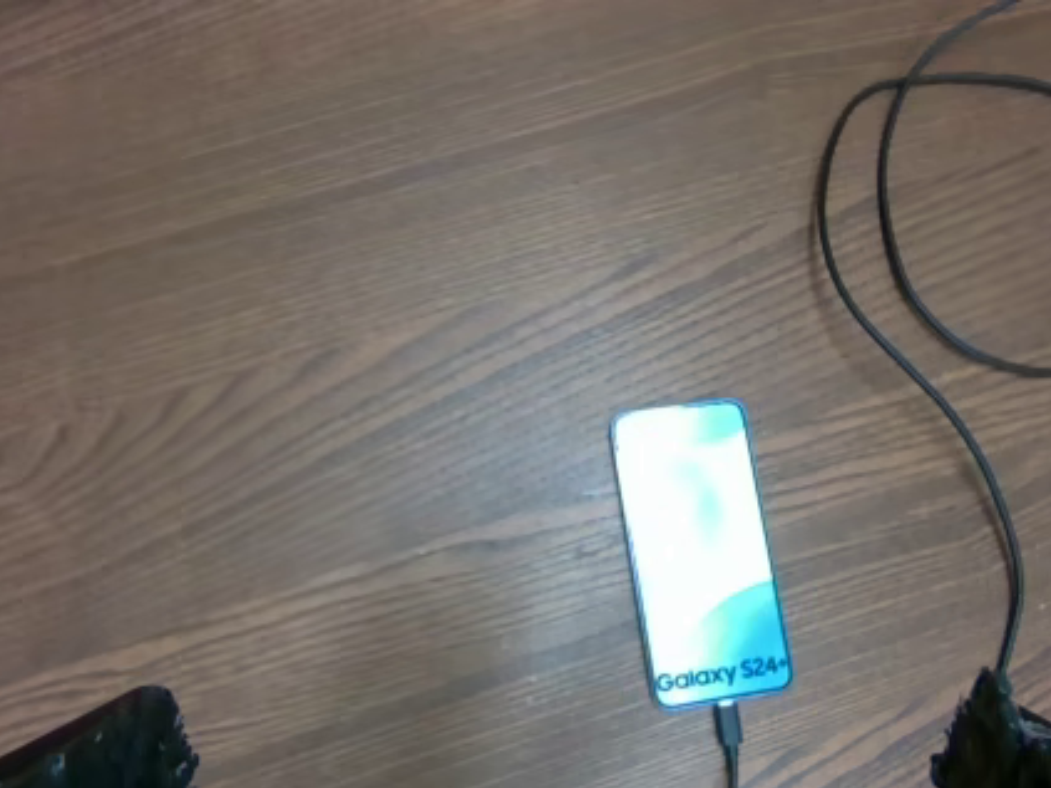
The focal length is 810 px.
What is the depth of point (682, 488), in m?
0.441
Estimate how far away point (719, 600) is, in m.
0.431
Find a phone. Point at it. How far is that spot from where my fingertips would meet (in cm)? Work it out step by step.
Where the fingertips would meet: pixel (572, 734), depth ~ 9.5 cm
Phone: pixel (714, 632), depth ~ 42.7 cm
Ahead = object depth - fingertip depth = 42.7 - 9.5 = 33.2 cm
Right of the fingertips ~ 7.1 cm
Down from the fingertips ~ 6.3 cm
Distance = sqrt(ahead**2 + right**2 + down**2) = sqrt(33.2**2 + 7.1**2 + 6.3**2) = 34.5 cm
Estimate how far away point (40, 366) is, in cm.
43.0
